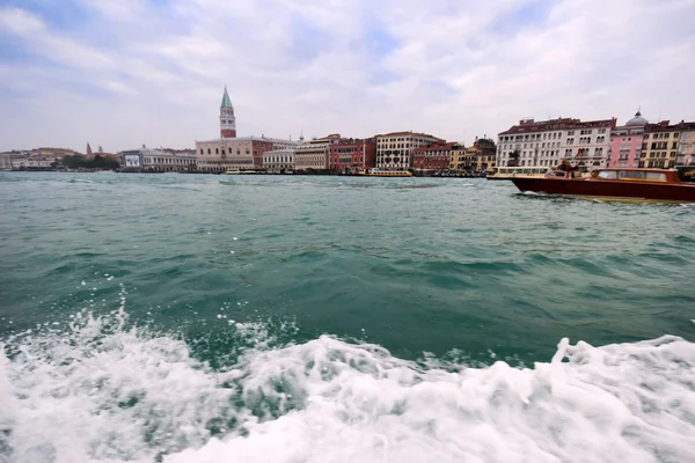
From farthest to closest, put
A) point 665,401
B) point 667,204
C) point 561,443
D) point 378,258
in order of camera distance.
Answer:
point 667,204 → point 378,258 → point 665,401 → point 561,443

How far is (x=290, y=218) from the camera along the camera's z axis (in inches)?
456

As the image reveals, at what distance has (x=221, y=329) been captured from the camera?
10.6ft

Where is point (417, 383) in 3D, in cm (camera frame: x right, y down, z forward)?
(50, 109, 242)

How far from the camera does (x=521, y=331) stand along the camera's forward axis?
3197 mm

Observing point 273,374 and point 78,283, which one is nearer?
point 273,374

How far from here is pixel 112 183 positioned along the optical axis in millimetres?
36188

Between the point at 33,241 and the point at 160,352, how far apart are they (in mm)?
6878

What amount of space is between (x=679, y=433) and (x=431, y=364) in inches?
56.6

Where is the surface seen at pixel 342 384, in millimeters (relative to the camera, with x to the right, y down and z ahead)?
(-38, 1106, 2434)

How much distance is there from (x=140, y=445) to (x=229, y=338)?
1.18 metres

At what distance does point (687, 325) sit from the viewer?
3355 millimetres

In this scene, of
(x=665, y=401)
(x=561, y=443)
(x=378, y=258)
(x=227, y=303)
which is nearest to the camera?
(x=561, y=443)

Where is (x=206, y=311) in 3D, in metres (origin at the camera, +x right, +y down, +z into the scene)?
(-1.52, 0.87, 3.64)

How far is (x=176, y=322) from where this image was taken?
338 cm

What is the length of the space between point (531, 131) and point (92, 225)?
233 ft

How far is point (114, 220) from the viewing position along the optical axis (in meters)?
10.4

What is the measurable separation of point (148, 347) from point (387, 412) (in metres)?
2.08

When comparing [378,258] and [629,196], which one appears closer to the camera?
[378,258]

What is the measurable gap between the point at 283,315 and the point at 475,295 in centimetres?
233

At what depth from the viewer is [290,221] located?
10719mm

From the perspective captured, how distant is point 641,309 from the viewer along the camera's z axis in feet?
12.4

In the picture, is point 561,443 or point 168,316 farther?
point 168,316
